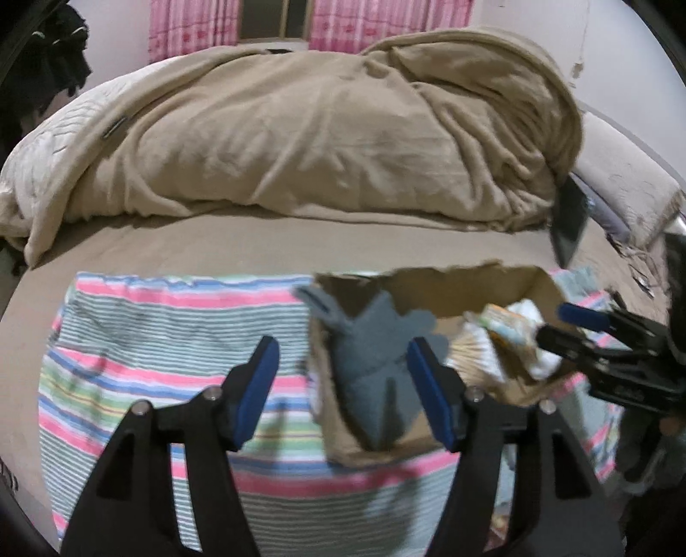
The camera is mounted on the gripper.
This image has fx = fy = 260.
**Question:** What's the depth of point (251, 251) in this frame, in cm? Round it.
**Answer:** 32 cm

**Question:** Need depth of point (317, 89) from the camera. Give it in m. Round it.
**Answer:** 0.34 m

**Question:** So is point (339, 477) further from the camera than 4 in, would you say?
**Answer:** yep

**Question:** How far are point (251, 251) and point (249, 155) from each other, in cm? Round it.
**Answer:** 13 cm

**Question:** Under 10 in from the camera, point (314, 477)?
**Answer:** yep

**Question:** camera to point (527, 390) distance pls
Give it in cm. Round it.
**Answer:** 20 cm

